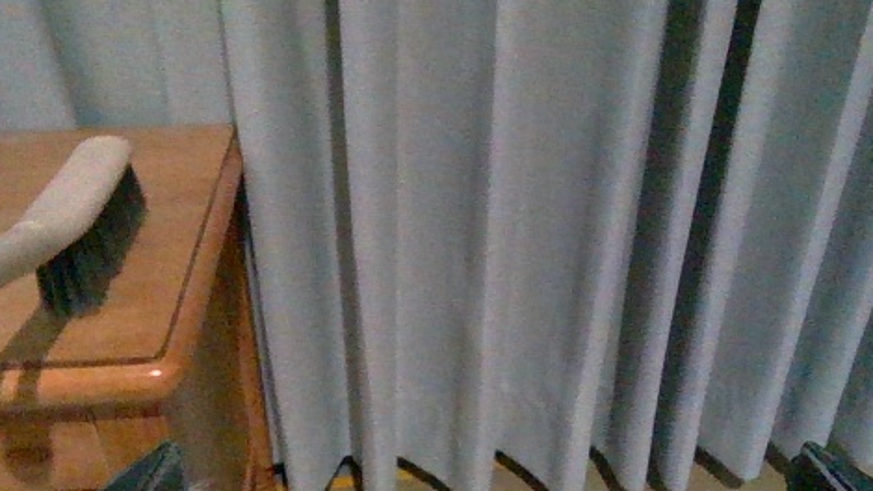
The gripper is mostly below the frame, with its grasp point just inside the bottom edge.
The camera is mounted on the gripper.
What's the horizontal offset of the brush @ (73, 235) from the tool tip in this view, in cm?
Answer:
The sideways correction needed to align the end effector with the brush @ (73, 235) is 20 centimetres left.
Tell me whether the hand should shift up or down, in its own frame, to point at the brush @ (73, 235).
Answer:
To aim directly at the brush @ (73, 235), the end effector must shift, in its own frame, down.
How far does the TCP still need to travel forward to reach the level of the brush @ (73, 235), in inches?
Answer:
In the pointing direction, the distance still to close between the jaws and the brush @ (73, 235) is 11 inches.
